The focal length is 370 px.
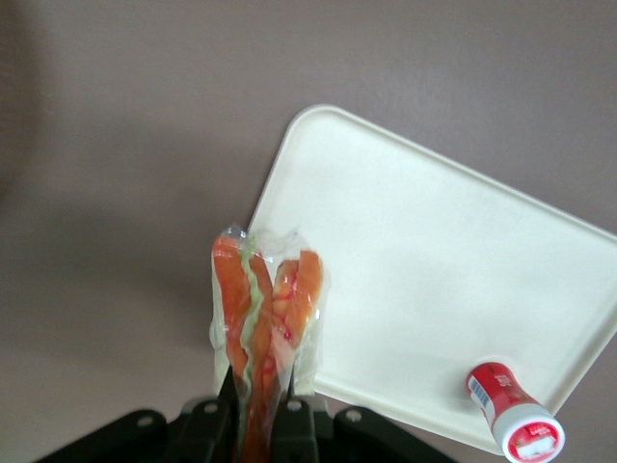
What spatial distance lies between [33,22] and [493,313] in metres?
0.493

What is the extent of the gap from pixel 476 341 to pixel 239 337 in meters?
0.313

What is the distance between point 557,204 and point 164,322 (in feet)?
1.326

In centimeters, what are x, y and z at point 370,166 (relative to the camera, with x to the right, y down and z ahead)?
(5.4, -6.4, 34.1)

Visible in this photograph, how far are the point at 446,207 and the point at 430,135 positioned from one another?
0.227 feet

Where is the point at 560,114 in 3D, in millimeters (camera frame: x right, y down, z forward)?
(223, -109, 332)

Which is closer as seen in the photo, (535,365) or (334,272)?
(334,272)

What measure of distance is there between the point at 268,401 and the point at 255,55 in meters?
0.280

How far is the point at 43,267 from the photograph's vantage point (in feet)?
1.194

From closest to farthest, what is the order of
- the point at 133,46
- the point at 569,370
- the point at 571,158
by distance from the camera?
the point at 133,46 → the point at 571,158 → the point at 569,370

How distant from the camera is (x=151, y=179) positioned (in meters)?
0.343

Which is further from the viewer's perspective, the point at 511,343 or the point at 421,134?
the point at 511,343

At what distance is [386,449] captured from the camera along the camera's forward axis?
0.313 feet

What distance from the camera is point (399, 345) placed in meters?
0.392

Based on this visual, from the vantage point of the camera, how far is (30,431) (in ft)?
1.359

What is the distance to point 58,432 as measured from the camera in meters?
0.415

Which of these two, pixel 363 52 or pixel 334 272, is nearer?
pixel 363 52

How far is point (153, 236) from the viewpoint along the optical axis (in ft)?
1.173

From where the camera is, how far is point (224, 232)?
357 millimetres

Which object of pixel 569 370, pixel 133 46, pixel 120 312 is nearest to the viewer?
pixel 133 46

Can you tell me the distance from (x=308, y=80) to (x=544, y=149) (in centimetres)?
22.3

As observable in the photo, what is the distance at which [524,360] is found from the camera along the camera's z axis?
0.400 meters

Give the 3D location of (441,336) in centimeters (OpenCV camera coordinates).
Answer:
(13.6, 10.4, 38.9)
